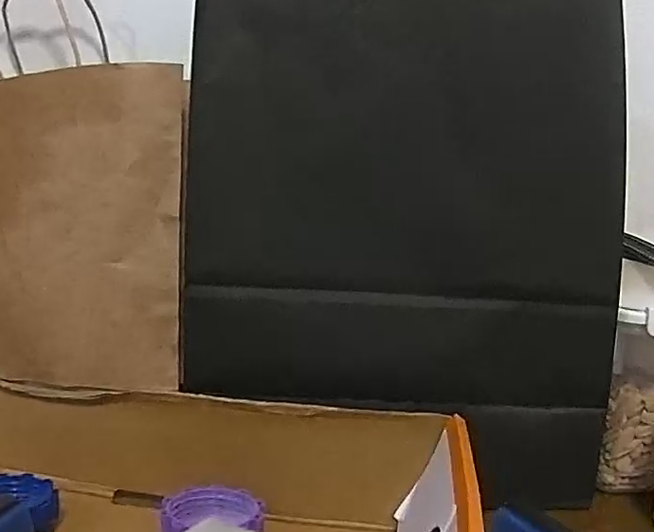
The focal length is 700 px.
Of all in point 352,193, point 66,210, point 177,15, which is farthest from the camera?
point 177,15

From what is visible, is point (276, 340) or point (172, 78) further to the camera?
point (172, 78)

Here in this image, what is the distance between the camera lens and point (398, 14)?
1.269 feet

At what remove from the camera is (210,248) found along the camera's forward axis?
40.0 centimetres

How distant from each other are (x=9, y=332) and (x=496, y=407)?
327 mm

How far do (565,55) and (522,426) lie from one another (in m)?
0.219

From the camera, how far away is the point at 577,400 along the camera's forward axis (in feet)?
1.311

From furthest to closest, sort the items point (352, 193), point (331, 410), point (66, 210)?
point (66, 210)
point (352, 193)
point (331, 410)

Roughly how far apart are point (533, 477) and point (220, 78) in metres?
0.301

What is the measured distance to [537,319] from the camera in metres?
0.396

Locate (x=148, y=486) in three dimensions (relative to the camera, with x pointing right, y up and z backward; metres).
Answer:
(-0.104, -0.128, -0.390)

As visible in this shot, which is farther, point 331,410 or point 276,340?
point 276,340

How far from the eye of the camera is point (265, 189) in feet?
1.305

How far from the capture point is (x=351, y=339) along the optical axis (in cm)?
40.3

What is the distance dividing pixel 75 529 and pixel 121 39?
1.149ft

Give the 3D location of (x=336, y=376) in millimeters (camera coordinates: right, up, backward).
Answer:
(6, -64, -405)

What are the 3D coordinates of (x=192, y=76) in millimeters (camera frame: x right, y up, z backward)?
(-76, 111, -394)

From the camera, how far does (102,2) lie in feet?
1.621

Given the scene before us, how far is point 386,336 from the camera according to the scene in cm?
40.2

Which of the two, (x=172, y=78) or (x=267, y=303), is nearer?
(x=267, y=303)

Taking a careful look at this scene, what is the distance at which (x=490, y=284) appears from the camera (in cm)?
39.6

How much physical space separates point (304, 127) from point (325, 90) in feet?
0.080

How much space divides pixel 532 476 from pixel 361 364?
0.418 feet
